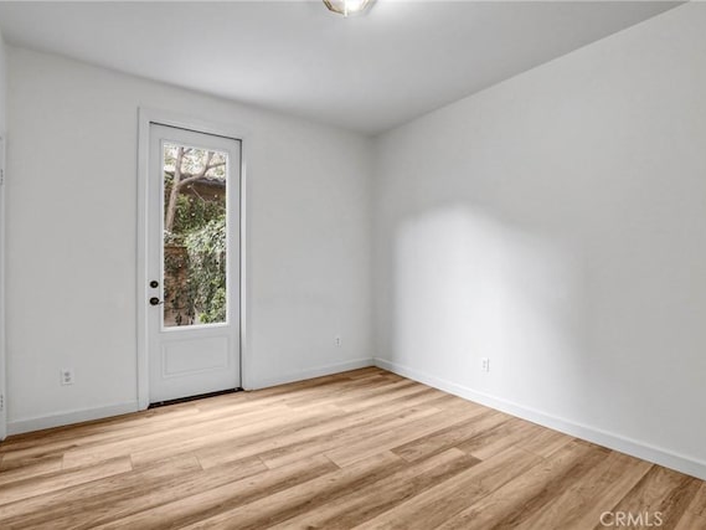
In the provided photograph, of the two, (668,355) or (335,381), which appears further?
(335,381)

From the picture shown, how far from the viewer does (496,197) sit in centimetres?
344

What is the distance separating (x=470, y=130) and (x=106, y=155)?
314cm

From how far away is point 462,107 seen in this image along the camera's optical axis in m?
3.77

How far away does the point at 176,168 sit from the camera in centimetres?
367

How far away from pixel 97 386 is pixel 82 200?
147 cm

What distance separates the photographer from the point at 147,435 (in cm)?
294

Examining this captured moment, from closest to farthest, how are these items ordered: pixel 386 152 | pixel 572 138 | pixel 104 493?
pixel 104 493
pixel 572 138
pixel 386 152

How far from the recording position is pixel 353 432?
2966mm

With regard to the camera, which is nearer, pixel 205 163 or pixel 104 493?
pixel 104 493

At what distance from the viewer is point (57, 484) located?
228 cm

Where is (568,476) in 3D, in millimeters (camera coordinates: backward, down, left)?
(-2331, 1251, -1283)

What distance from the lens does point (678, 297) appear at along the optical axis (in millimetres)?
2386

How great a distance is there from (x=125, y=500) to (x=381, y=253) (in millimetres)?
3353

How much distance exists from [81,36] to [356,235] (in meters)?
3.01

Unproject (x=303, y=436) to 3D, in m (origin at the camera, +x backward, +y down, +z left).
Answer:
(-2.91, 1.25, 0.36)

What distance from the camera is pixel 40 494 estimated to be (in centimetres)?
218

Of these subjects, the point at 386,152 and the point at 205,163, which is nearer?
the point at 205,163

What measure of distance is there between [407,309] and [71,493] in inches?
124

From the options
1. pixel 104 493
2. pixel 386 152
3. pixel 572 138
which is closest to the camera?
pixel 104 493

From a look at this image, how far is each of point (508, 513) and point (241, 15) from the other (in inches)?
128

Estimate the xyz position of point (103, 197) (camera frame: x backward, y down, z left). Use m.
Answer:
(-3.25, -0.54, 2.00)

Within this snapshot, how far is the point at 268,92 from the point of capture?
3.65 meters
